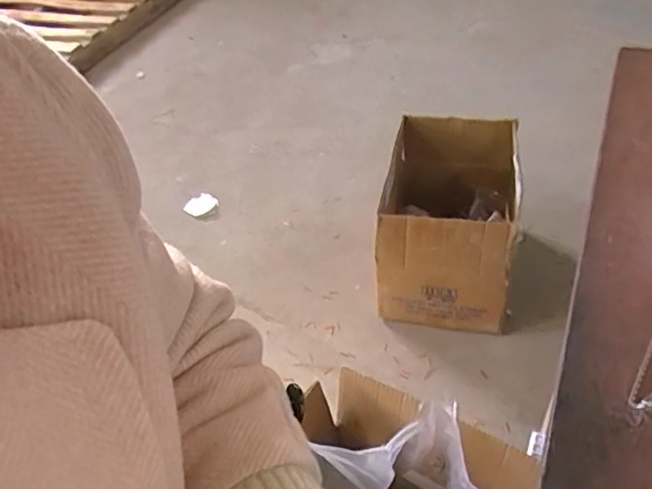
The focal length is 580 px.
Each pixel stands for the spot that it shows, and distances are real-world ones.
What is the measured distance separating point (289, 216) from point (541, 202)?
2.326 ft

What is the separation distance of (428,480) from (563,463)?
1.850ft

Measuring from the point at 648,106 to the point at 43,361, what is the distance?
1.876 ft

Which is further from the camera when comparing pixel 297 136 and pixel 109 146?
pixel 297 136

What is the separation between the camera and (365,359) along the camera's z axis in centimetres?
127.5

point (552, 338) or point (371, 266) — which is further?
point (371, 266)

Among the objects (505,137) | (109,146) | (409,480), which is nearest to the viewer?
(109,146)

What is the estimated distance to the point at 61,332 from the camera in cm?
22.8

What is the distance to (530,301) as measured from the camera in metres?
1.555

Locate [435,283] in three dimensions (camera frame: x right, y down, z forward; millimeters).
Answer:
(224, 80, 1182)

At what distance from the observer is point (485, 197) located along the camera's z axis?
1176 millimetres

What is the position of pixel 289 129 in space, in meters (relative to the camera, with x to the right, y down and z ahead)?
(-0.123, -0.388, 1.940)

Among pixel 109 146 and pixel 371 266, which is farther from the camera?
pixel 371 266

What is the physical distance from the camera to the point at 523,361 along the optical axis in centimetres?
121.1

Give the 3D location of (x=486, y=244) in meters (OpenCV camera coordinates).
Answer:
(0.304, 0.001, 1.090)

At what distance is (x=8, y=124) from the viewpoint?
0.224 meters

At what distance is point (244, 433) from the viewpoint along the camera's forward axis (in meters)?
0.311

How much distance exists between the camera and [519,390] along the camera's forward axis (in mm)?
1174

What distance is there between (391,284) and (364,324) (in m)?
0.138

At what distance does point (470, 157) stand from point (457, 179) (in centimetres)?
5.9

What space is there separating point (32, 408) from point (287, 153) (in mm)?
1696

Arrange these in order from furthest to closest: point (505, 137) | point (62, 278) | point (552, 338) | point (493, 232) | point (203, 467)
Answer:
point (505, 137)
point (552, 338)
point (493, 232)
point (203, 467)
point (62, 278)

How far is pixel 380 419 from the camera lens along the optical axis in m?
0.868
